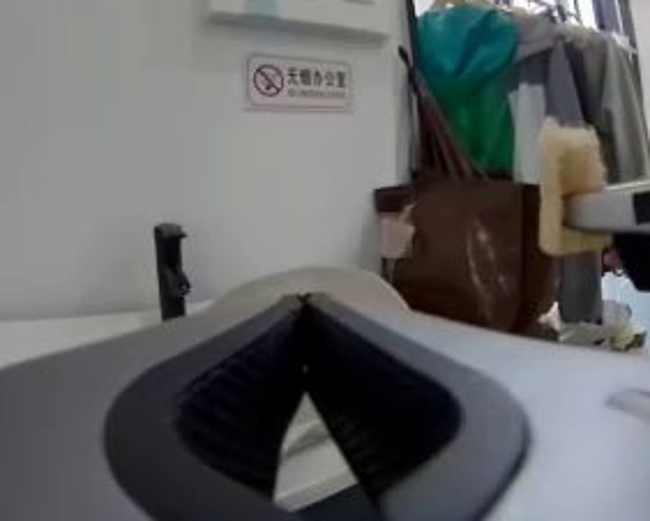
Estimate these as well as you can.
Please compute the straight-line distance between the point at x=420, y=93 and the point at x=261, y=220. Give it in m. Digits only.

0.448

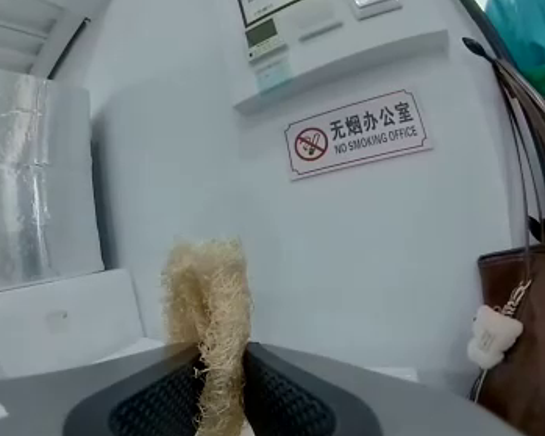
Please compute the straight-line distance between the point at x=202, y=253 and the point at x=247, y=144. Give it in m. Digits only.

0.444

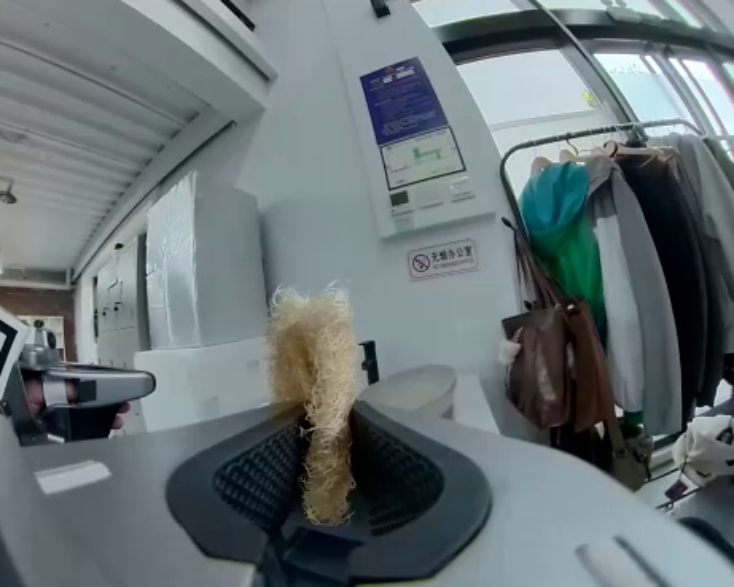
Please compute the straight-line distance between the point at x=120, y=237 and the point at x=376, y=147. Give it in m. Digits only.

2.861

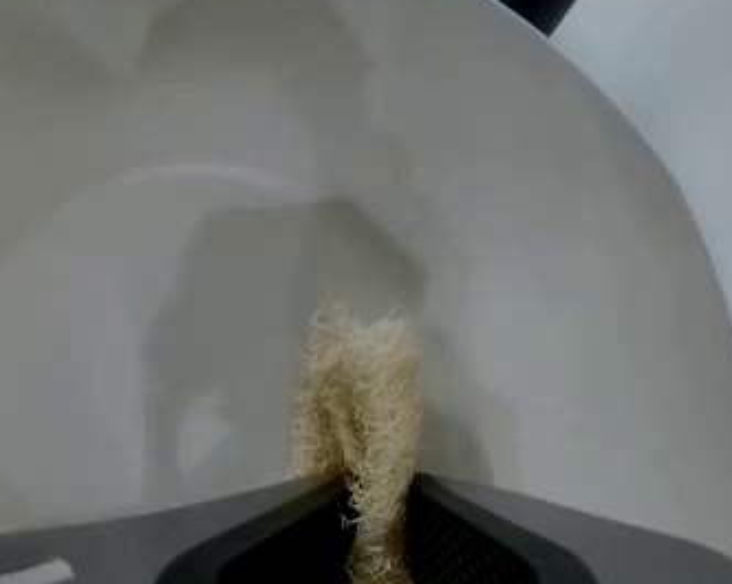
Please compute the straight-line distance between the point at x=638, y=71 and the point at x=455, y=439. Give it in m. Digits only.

0.240

